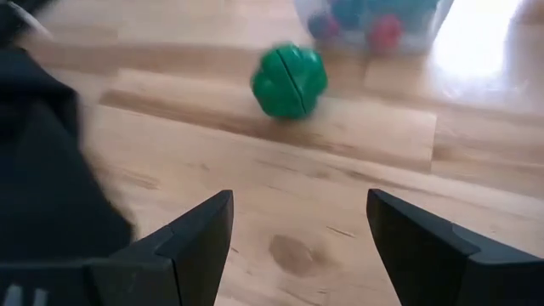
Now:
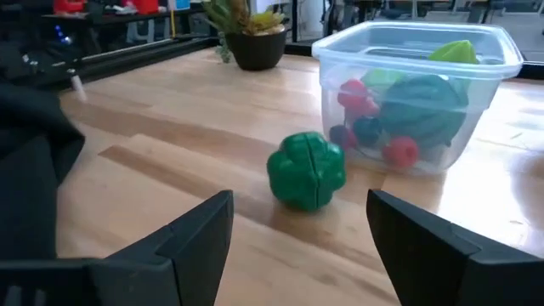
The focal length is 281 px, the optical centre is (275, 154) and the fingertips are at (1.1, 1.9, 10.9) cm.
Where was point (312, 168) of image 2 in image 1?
[292, 85]
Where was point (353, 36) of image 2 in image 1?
out of view
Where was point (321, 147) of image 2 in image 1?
[297, 59]
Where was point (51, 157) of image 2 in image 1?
[58, 120]
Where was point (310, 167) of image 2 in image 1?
[290, 84]
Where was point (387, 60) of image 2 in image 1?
out of view
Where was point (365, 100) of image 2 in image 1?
out of view
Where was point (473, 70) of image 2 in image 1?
out of view
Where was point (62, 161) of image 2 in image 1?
[69, 120]
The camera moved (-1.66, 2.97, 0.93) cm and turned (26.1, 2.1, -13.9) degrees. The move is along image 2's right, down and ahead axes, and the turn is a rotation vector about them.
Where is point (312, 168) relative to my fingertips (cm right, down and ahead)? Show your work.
In image 1: (292, 85)
Lens distortion: small
With the camera's turn undone = (292, 85) rotated by (-26.1, -2.1, 13.9) degrees = (282, 219)
Disparity in y = 219 - 168 = 51 px
Pixels from centre = 219 - 154 = 65 px
Depth = (focal length * move down - pixels from centre * move ahead) / disparity = (281 * 2.97 - 65 * 0.93) / 51 = (834.57 - 60.45) / 51 = 774.12 / 51 = 15.2 cm
Right of the camera = (x - centre x) * depth / focal length = (312 - 275) * 15.2 / 281 = 2.0 cm
Down from the camera = (y - centre y) * depth / focal length = (168 - 154) * 15.2 / 281 = 0.8 cm
From the fingertips = (right, down, depth) - fingertips = (2.0, 0.8, 15.2) - (1.1, 1.9, 10.9) = (0.9, -1.1, 4.3) cm
Between the fingers? no
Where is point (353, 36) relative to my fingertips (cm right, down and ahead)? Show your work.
In image 1: out of view, so can't triangulate
Depth ~ 25.4 cm
Right of the camera = (x - centre x) * depth / focal length = (353 - 275) * 25.4 / 281 = 7.1 cm
Down from the camera = (y - centre y) * depth / focal length = (36 - 154) * 25.4 / 281 = -10.7 cm
From the fingertips = (right, down, depth) - fingertips = (7.1, -10.7, 25.4) - (1.1, 1.9, 10.9) = (6.0, -12.6, 14.5) cm
Between the fingers? no
